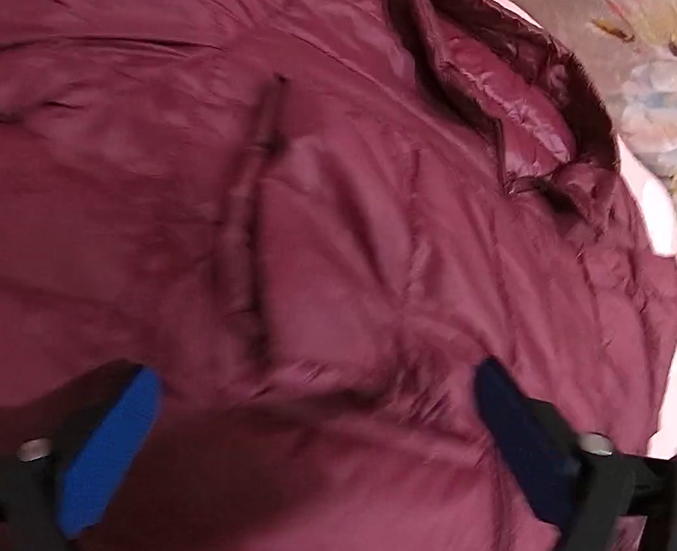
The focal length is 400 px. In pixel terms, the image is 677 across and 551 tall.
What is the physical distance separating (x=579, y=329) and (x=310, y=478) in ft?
0.717

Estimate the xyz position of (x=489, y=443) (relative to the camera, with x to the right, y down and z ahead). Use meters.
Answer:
(0.071, 0.079, 0.167)

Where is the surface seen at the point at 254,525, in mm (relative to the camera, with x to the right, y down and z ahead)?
(-25, 79, 107)

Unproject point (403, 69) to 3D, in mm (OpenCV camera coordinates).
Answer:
(41, -124, 219)

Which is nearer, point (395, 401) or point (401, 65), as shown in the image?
point (395, 401)

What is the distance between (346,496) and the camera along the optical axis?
0.123 metres

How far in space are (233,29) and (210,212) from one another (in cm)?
10.0

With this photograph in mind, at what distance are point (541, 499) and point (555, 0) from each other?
0.456 meters

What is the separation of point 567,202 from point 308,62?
21.3cm

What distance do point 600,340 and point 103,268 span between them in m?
0.315

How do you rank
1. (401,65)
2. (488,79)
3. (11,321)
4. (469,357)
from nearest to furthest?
(11,321), (469,357), (401,65), (488,79)

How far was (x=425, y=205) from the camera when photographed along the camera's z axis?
7.64 inches

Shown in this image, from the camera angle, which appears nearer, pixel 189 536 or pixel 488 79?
pixel 189 536

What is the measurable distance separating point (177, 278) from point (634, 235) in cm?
39.5

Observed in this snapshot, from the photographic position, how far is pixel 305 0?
18.9 centimetres

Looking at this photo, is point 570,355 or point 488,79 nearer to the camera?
point 570,355

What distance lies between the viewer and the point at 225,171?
145 millimetres

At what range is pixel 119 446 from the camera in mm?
79

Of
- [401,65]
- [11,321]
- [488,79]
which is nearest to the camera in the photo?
[11,321]

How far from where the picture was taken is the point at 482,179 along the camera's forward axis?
0.768ft

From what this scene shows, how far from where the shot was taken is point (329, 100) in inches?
7.09

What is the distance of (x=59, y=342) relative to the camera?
0.098 metres

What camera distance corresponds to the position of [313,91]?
0.177 metres
